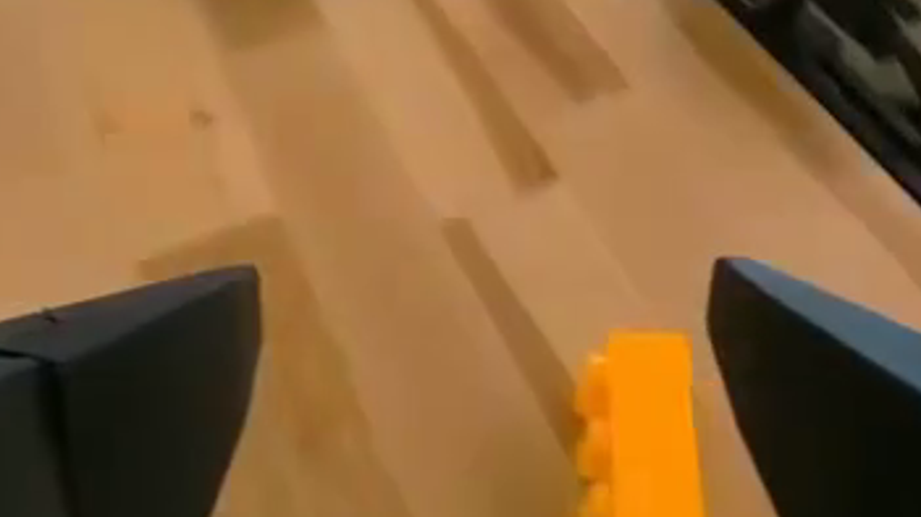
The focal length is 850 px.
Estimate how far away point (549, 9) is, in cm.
32.4
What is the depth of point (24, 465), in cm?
5.6
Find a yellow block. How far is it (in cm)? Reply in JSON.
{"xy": [649, 499], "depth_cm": 18.1}
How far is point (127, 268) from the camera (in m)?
0.26
